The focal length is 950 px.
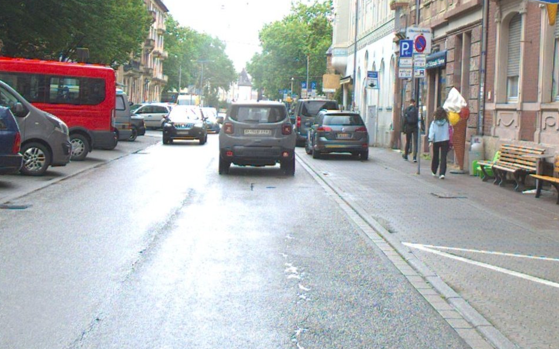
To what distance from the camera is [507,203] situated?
1587 centimetres

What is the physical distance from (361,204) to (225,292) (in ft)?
24.8

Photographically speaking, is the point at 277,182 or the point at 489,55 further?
the point at 489,55

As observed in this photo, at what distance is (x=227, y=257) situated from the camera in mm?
9733

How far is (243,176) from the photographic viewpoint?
21.0m

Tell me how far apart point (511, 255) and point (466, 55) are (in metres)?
16.3

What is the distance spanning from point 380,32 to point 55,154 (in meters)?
26.1

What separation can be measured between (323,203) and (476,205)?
96.8 inches

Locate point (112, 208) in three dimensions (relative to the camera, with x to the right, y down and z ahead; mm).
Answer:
(-2455, 474, 13881)

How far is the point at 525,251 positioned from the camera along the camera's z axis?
10.4 meters

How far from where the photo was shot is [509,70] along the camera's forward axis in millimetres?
22401

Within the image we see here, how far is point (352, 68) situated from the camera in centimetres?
5502

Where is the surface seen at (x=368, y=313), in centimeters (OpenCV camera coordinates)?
(67, 99, 719)

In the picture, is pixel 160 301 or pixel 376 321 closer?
pixel 376 321

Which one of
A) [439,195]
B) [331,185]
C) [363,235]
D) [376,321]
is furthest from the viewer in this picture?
[331,185]

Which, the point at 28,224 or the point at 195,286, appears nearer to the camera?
the point at 195,286

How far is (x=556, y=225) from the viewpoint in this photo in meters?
12.9

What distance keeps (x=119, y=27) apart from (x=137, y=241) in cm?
4317

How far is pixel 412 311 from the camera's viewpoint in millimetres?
7369

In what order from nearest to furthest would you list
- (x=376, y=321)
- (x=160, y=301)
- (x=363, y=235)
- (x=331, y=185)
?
(x=376, y=321) → (x=160, y=301) → (x=363, y=235) → (x=331, y=185)

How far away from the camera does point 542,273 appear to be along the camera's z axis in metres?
9.05

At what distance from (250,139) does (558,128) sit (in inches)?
265

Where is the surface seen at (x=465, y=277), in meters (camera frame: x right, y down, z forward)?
(1.74, 0.92, 8.98)
